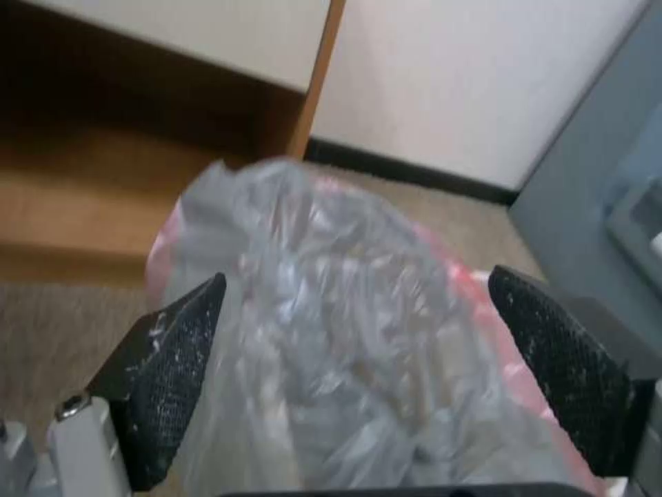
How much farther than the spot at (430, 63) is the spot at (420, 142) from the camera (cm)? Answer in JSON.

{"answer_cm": 11.4}

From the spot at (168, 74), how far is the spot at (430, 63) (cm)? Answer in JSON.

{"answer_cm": 51.7}

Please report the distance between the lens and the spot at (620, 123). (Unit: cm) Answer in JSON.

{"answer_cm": 75.3}

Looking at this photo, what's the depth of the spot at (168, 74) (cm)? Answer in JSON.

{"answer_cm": 59.4}

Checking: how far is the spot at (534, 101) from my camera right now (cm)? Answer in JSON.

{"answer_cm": 83.7}

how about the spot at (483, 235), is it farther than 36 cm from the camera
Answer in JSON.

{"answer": true}

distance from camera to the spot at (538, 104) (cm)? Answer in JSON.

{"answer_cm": 84.6}

